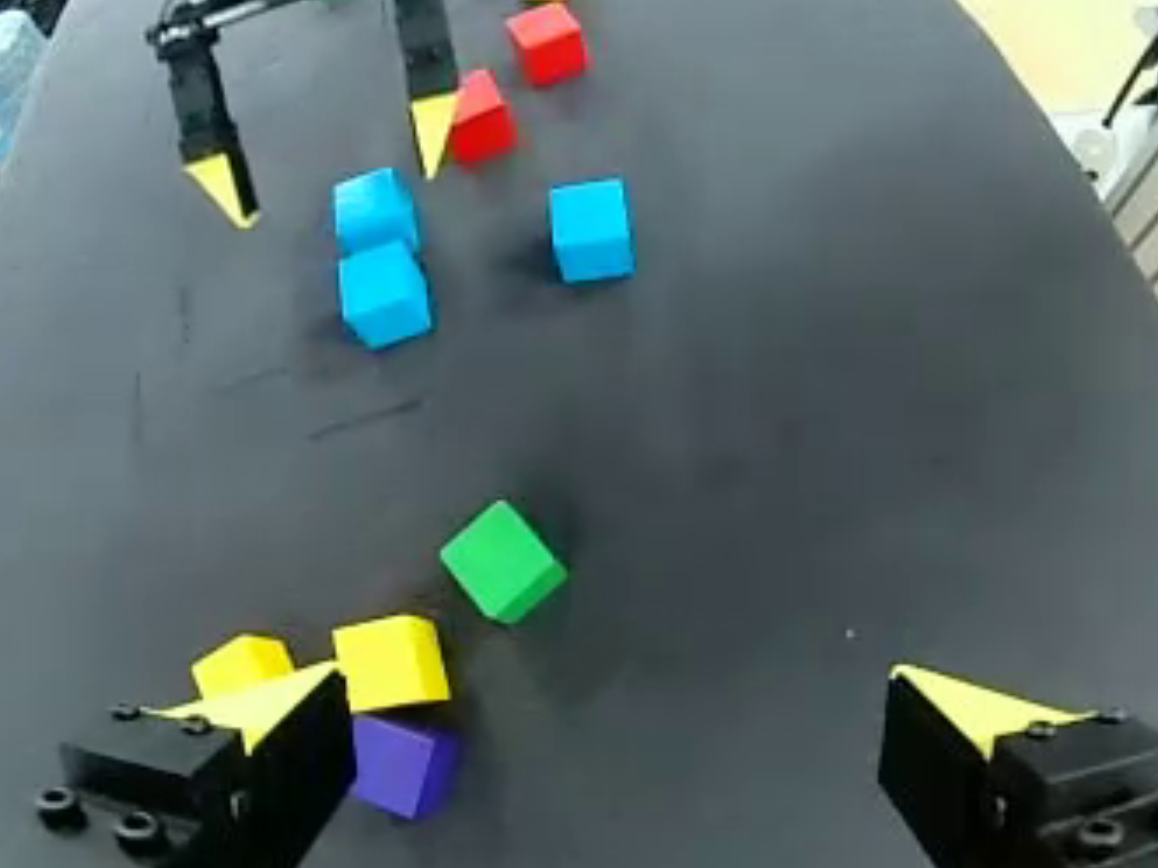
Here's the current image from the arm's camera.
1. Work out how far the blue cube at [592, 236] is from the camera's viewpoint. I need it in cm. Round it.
The blue cube at [592, 236] sits about 29 cm away.
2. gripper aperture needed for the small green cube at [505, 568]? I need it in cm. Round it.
The small green cube at [505, 568]: about 3 cm.
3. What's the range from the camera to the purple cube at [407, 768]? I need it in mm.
The depth is 222 mm.
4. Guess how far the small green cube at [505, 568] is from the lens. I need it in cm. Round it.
25 cm or so.
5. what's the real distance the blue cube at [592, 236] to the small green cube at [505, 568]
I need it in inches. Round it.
Around 5 in.
